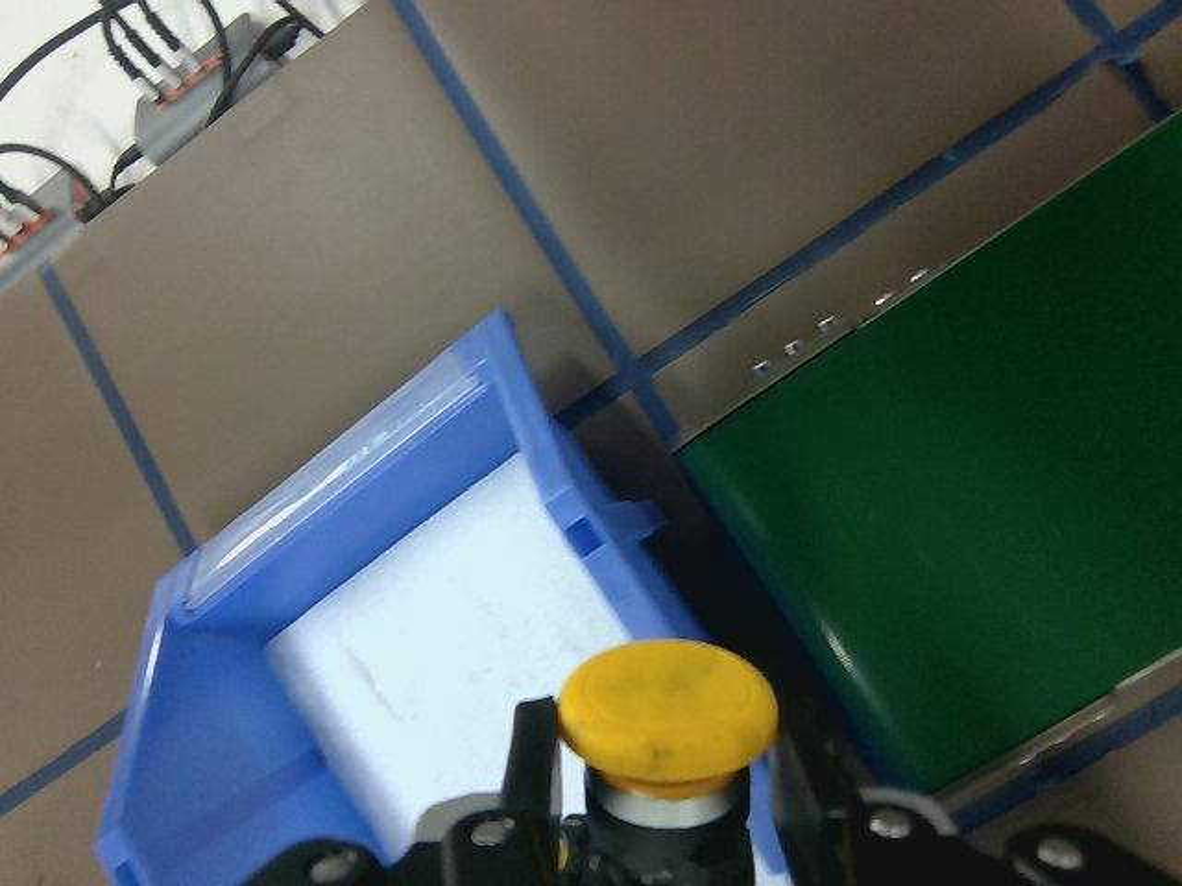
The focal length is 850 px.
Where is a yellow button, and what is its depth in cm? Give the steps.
Pixel: (667, 715)
Endpoints: (560, 718), (776, 718)
Size in the image = 776 - 560 = 216 px
Actual size ≈ 3.7 cm
Depth = focal length × actual size / size in the image = 850 × 3.7 / 216 = 14.6 cm
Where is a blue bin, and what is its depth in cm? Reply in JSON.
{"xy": [224, 783], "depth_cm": 33.1}
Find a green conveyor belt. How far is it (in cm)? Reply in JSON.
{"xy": [950, 497], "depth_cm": 29.7}
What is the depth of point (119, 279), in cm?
45.3
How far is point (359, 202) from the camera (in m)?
0.43
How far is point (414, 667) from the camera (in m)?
0.37
